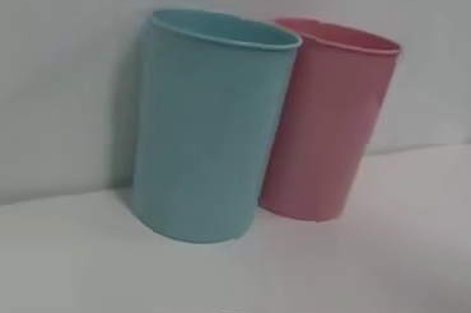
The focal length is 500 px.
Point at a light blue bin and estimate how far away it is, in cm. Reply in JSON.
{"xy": [210, 107], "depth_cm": 48.3}
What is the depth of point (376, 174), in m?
0.825
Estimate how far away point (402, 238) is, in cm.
65.1
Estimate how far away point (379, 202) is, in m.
0.734
